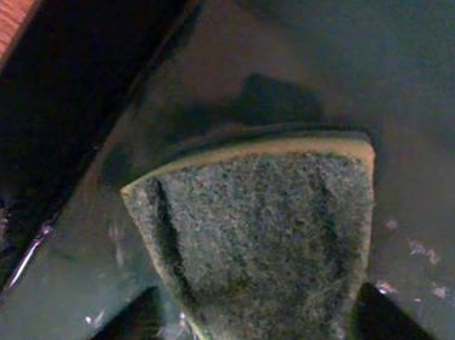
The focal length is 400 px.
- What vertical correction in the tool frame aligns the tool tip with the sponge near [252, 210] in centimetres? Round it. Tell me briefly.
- Should be 3 centimetres up.
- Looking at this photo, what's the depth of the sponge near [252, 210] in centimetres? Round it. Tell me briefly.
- Around 8 centimetres.
